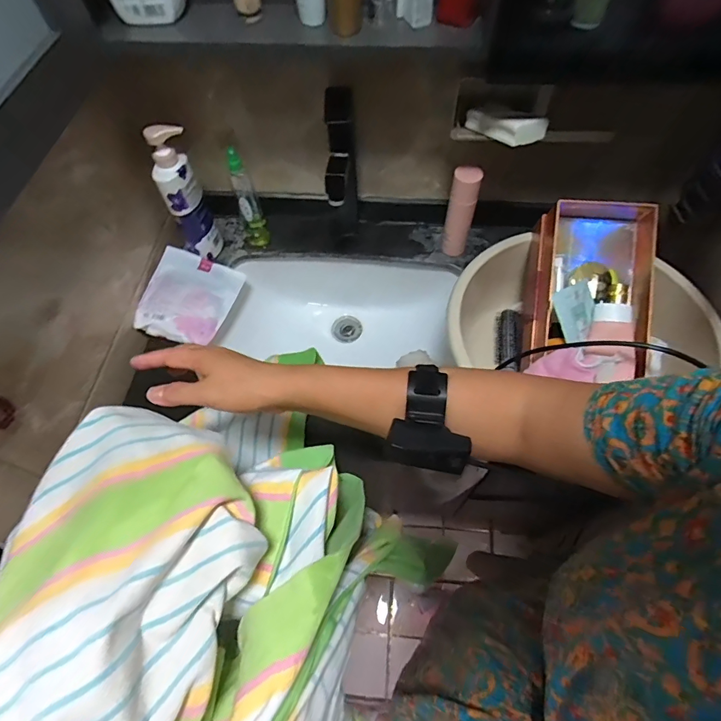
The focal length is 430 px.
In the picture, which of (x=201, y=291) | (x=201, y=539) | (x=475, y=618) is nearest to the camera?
(x=201, y=539)

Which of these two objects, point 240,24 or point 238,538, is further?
point 240,24

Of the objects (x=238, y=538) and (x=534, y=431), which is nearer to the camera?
(x=238, y=538)

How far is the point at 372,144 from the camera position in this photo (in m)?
0.749

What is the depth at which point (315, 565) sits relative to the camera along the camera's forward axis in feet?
1.055

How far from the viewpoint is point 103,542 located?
309 mm

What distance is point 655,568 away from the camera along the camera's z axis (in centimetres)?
25.3

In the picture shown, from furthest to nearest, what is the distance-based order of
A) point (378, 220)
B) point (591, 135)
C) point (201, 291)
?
1. point (378, 220)
2. point (201, 291)
3. point (591, 135)

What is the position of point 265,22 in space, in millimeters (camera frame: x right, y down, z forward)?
(-123, -436, 550)

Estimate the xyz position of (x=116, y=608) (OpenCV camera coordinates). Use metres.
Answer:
(-0.145, 0.147, 0.255)

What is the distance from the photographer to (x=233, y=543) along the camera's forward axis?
29.8cm

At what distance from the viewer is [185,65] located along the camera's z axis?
2.212ft

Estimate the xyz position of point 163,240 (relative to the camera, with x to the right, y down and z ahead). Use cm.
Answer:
(-35.8, -21.7, 77.6)

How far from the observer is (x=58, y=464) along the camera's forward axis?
0.355 metres

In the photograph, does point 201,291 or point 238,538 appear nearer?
point 238,538

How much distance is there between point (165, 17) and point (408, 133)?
37.1cm

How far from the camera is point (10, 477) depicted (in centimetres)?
53.2

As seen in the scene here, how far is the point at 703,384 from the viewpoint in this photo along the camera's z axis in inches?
10.18

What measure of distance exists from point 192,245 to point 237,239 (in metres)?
0.094

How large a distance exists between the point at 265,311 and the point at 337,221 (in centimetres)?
26.5

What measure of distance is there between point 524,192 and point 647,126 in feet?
0.791

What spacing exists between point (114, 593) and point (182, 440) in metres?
0.123

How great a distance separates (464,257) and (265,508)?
64.5 centimetres
